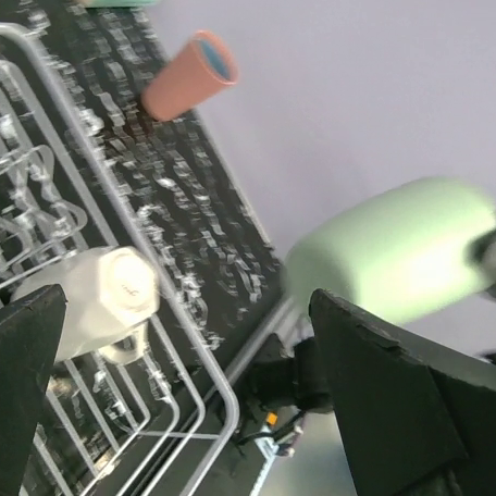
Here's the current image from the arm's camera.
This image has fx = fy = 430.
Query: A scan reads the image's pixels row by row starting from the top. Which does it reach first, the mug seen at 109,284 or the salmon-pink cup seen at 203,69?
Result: the salmon-pink cup
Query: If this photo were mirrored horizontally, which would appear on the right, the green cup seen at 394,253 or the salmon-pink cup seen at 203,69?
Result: the salmon-pink cup
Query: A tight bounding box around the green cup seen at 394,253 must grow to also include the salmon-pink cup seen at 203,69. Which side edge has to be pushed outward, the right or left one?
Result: left
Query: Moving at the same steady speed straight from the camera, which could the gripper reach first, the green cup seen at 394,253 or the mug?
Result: the green cup
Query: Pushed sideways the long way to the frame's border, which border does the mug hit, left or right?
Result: right
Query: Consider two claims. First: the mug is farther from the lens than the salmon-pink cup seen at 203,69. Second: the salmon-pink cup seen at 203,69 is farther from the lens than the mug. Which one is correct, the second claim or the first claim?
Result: the second claim
